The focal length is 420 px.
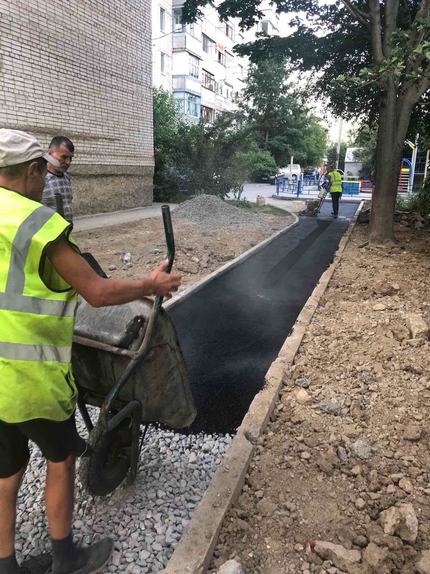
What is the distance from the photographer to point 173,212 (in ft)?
49.6

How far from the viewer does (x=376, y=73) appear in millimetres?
7859

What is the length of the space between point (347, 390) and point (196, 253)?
5833 millimetres

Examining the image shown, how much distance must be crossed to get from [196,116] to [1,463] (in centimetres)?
3884

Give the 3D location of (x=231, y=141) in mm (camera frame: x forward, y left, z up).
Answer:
(17859, -688, 6131)

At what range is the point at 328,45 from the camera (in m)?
11.2

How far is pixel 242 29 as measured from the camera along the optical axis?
11.9 metres

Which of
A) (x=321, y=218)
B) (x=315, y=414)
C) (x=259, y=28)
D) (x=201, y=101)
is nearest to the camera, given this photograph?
(x=315, y=414)

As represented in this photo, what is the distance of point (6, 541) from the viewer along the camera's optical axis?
1.76 m

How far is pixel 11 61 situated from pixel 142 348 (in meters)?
11.9

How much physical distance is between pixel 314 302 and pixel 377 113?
1023cm

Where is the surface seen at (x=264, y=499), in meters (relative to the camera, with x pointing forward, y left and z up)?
(2.45, -0.29, -1.23)

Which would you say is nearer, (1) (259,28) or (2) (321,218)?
(2) (321,218)

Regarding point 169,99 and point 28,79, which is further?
point 169,99

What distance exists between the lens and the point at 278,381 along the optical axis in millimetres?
3742

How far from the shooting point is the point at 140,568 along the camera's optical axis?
80.1 inches

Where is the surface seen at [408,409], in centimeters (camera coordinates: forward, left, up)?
(325, -148, -94)

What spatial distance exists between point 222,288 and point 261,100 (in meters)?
48.2

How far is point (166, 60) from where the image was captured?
109 ft

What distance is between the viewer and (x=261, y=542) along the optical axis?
2.17 meters

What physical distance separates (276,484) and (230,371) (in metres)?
1.66

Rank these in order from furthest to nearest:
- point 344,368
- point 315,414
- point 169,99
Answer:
point 169,99, point 344,368, point 315,414

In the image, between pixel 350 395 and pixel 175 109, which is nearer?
pixel 350 395
